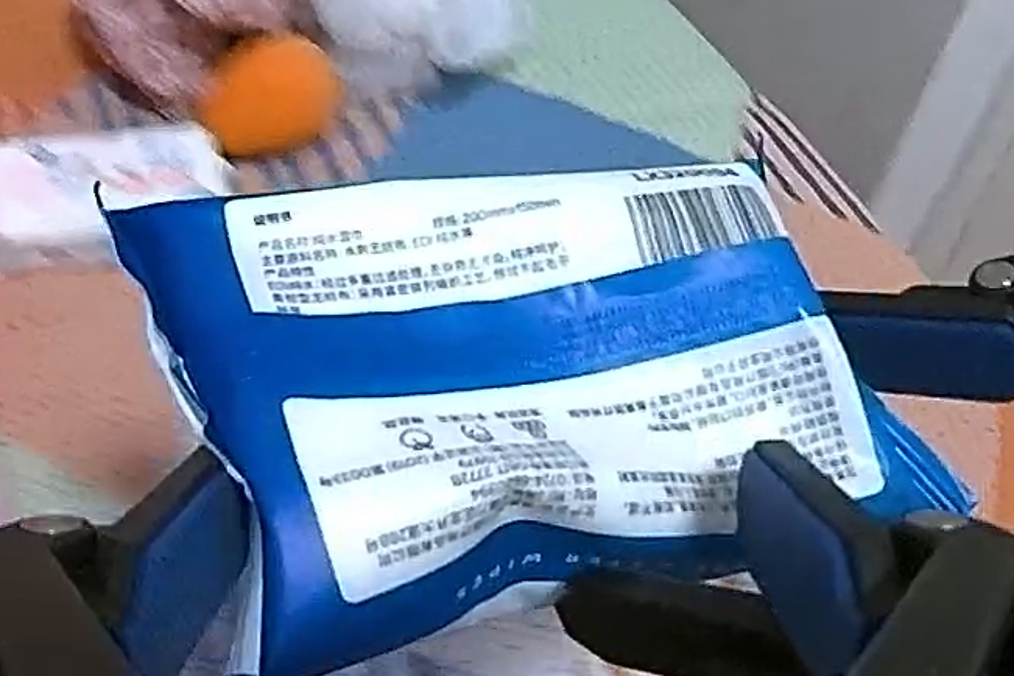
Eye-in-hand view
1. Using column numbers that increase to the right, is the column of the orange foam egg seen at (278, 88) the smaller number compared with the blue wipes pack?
yes
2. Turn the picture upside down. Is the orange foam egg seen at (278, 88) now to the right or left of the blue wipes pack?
right
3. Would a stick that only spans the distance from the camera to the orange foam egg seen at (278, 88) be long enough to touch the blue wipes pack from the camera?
yes
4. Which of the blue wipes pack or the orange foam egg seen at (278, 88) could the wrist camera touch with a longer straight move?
the orange foam egg
